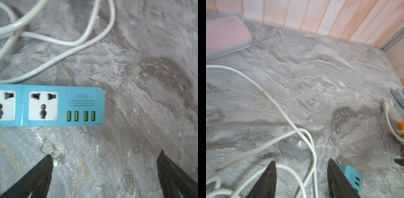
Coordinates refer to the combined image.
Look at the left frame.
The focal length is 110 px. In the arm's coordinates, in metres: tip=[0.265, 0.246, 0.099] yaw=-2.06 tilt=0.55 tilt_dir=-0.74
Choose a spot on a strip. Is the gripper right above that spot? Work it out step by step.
Strip: at (37, 105)
Going straight down, the gripper lands at: (99, 134)
Error right in the image: about -0.082 m
Error up in the image: about 0.043 m
Image right, in the arm's axes = (cos(yaw), sin(yaw)) = (cos(-2.06), sin(-2.06)) = (-0.470, -0.883)
Image up, in the arm's axes = (-sin(yaw), cos(yaw)) = (0.883, -0.470)
Move = error right * image right + error up * image up = -0.082 * (-0.470, -0.883) + 0.043 * (0.883, -0.470) = (0.077, 0.052) m
Goal = tip + move = (0.265, 0.246) + (0.077, 0.052) = (0.342, 0.298) m
Distance to move = sqrt(0.077^2 + 0.052^2) = 0.093 m
Lined up (within 0.02 m)? 0.093 >= 0.02, so no
